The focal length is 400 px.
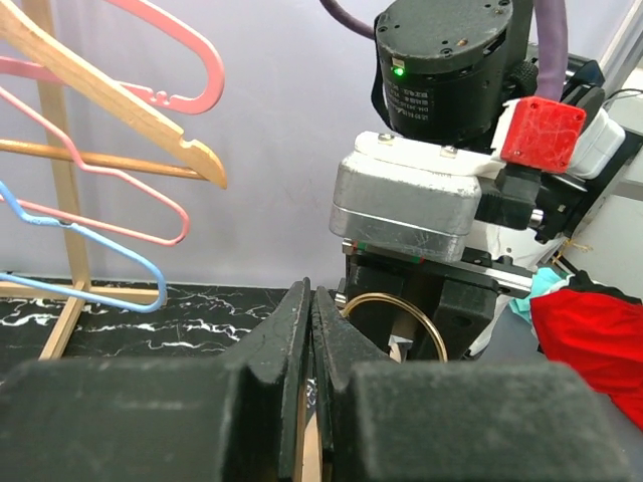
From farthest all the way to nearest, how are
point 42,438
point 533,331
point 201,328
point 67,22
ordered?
point 533,331 > point 201,328 > point 67,22 > point 42,438

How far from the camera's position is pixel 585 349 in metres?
0.71

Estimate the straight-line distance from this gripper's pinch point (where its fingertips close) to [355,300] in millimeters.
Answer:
23

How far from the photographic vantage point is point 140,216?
69.8 centimetres

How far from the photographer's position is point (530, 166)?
0.372 ft

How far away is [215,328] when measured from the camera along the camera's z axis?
2.230 feet

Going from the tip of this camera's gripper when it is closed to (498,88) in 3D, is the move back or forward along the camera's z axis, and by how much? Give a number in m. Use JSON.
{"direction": "forward", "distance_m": 0.029}

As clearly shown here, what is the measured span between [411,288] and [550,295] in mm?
735

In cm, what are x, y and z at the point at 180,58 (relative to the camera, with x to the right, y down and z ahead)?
(-19.1, -26.4, 55.9)

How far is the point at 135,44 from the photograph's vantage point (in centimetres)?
54.0

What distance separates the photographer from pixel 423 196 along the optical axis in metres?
0.11

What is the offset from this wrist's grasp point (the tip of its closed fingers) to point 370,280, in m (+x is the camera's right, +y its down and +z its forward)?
(0.025, -0.004, 0.011)

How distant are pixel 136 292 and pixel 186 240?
0.426ft

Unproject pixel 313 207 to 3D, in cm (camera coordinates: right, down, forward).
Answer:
(0.0, -6.8, 73.6)

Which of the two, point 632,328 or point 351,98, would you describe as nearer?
point 351,98

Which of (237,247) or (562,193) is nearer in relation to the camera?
(562,193)

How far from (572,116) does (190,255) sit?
0.73 m

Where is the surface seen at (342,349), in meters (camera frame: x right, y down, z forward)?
(0.006, 0.023, 0.084)

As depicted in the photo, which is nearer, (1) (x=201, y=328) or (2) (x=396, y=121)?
(2) (x=396, y=121)

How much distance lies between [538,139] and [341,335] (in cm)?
7.8

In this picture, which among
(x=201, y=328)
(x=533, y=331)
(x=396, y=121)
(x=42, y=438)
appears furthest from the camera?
(x=533, y=331)

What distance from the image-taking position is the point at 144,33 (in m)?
0.53

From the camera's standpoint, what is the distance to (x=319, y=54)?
22.80 inches

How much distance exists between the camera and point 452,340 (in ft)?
0.54

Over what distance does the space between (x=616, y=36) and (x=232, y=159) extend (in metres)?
0.65

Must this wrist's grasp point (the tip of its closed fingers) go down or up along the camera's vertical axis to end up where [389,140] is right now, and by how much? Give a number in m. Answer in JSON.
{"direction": "up", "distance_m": 0.052}

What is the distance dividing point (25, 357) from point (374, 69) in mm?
669
